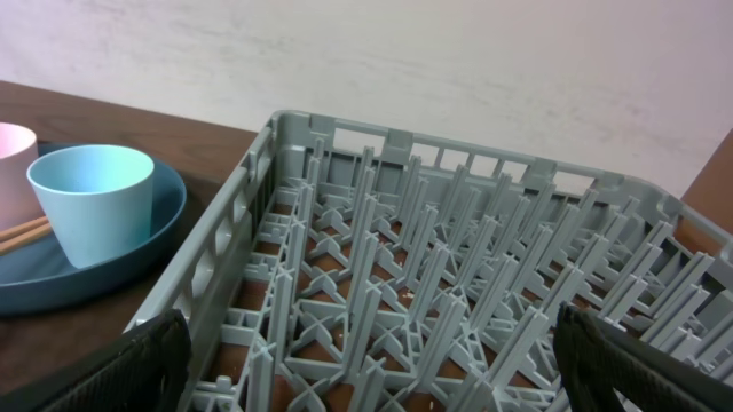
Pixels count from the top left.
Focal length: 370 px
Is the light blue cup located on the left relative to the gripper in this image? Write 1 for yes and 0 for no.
1

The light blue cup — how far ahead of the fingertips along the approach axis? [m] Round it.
0.20

